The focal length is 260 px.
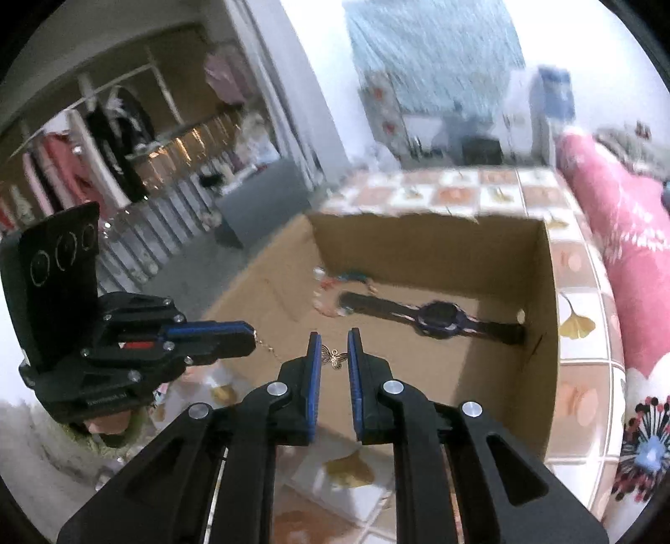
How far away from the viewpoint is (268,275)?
31.5 cm

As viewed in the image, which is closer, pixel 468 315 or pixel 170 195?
pixel 468 315

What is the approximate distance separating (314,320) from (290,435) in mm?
282

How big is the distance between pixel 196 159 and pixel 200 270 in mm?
1294

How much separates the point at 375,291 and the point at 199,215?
254.7 centimetres

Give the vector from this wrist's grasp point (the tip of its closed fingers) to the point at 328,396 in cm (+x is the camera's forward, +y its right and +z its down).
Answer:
(12.8, -0.5, 9.3)

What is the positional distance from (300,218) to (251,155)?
5.324 ft

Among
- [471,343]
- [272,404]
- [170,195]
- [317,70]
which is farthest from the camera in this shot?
[170,195]

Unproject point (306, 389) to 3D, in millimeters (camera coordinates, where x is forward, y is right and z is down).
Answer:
(84, -9, 39)

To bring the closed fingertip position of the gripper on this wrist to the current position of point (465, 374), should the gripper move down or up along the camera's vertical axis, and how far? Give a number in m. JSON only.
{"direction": "down", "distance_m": 0.060}

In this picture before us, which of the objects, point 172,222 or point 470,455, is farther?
point 172,222

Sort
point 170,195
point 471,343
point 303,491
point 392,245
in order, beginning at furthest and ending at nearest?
point 170,195
point 392,245
point 471,343
point 303,491

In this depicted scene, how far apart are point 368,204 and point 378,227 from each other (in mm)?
279

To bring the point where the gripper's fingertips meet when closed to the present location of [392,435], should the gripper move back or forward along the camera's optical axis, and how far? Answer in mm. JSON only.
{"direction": "back", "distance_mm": 63}

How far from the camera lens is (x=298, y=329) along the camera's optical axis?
0.345 metres

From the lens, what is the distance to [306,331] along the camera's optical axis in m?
0.338

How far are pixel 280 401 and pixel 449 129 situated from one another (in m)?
2.120

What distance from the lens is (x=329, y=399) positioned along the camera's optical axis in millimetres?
255

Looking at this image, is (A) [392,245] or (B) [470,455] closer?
(B) [470,455]

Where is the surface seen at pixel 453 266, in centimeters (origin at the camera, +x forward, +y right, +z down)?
(27.1, 13.8, -1.2)

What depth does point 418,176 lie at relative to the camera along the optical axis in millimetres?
584

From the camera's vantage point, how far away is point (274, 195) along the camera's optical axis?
1600 millimetres

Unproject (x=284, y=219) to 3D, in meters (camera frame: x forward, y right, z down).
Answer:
(1.727, -0.330, -0.397)

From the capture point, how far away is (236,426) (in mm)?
62

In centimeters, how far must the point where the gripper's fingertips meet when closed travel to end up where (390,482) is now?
15.9

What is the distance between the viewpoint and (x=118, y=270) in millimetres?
1805

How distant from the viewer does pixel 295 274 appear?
0.355 metres
